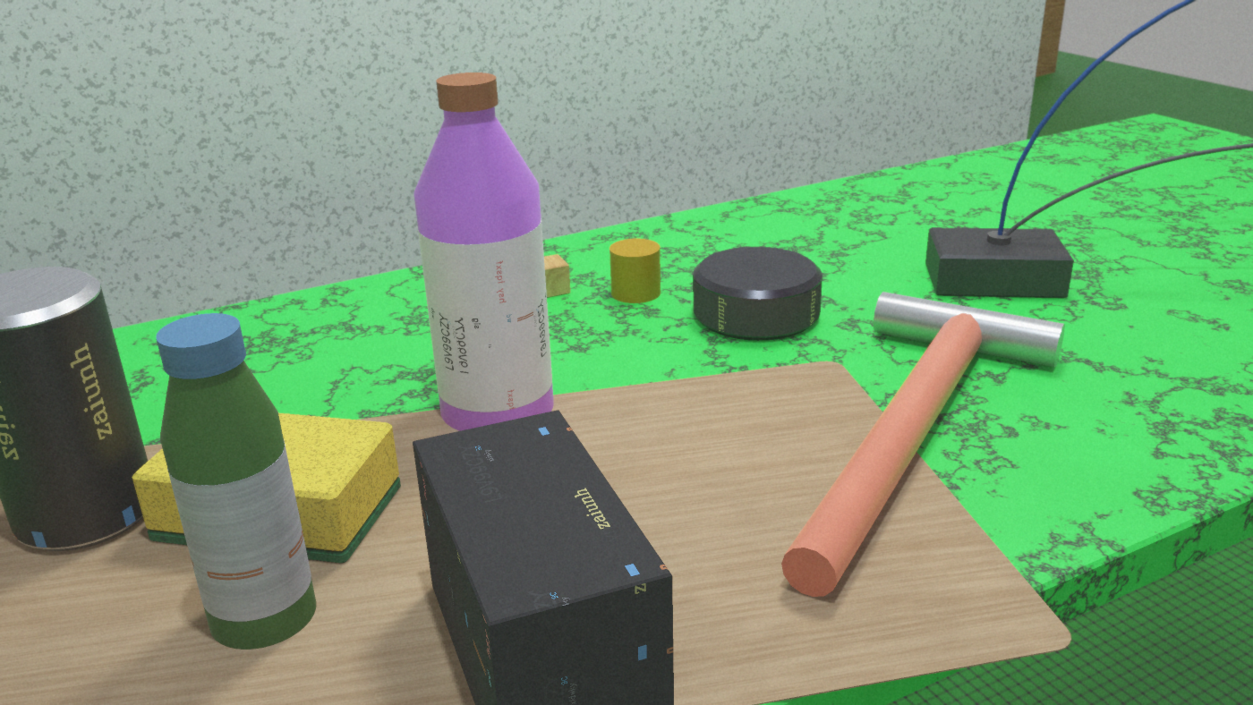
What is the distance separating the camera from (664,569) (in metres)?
0.366

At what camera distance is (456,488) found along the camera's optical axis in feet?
1.358

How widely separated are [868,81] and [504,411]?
0.758 m

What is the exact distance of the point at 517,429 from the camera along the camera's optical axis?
1.482 feet

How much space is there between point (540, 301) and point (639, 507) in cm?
12.8

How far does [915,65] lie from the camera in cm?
120.9

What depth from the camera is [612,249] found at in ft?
2.466

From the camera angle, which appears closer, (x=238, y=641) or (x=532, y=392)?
(x=238, y=641)

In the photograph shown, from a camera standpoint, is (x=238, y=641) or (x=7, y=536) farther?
(x=7, y=536)

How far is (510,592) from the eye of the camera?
0.357 m

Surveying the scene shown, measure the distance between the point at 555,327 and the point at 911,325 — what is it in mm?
230

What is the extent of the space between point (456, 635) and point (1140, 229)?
66.7 centimetres

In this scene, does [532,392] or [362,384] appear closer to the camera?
[532,392]

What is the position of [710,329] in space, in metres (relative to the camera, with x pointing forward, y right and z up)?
(0.709, 0.055, 0.015)

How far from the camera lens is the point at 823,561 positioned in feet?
1.494

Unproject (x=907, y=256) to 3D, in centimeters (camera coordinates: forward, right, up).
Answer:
(81.6, 21.2, 7.3)

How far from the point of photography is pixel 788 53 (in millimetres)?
1124
